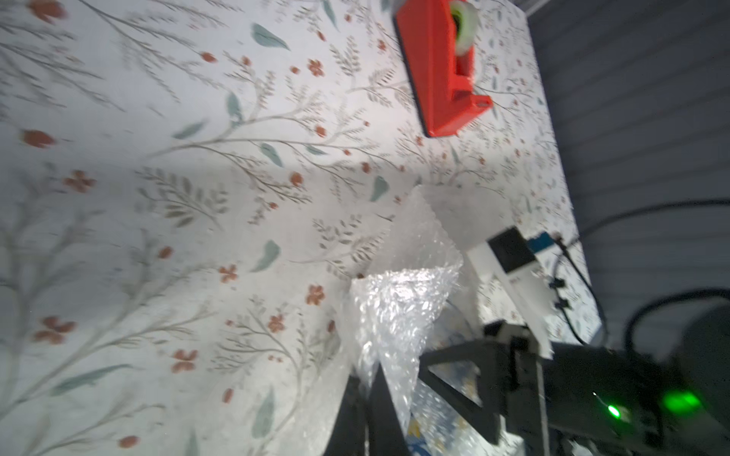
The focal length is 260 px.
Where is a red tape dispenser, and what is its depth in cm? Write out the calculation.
Position in the image: (432, 22)
Edges: (409, 71), (473, 59)
Size in pixels = sqrt((473 - 409)^2 + (71 - 59)^2) = 65 px
Physical size ≈ 7.6 cm
Depth = focal length * physical size / size in pixels = 260 * 7.6 / 65 = 30.4 cm
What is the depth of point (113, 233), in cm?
15.1
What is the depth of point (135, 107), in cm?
16.5
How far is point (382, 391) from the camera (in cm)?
7.6
